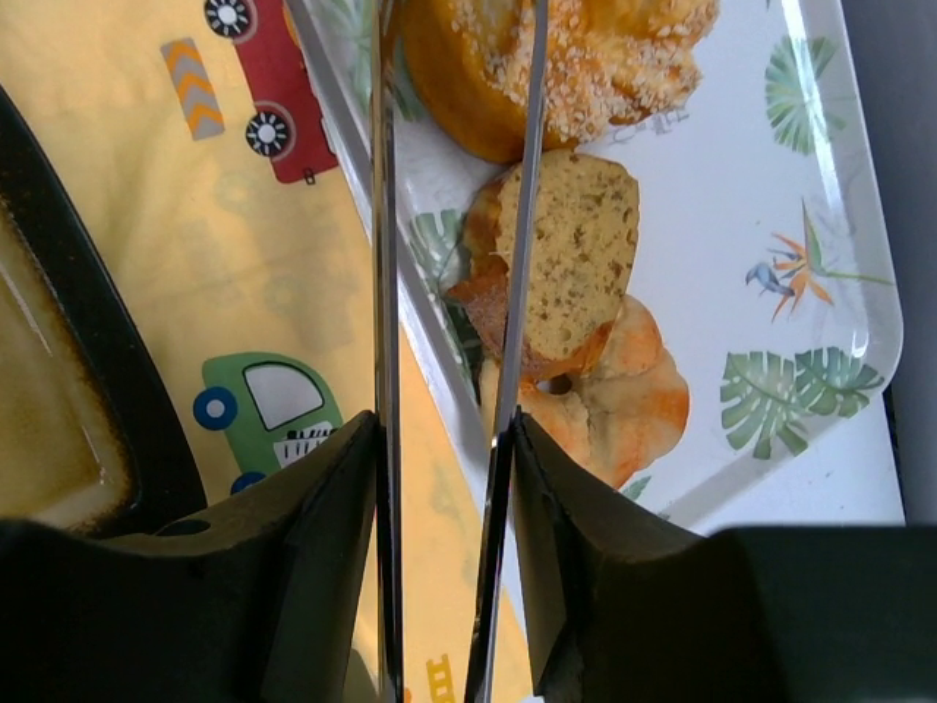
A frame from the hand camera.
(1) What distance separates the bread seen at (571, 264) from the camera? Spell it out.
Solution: ten inches
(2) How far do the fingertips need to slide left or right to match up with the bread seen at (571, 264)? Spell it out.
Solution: two inches to the right
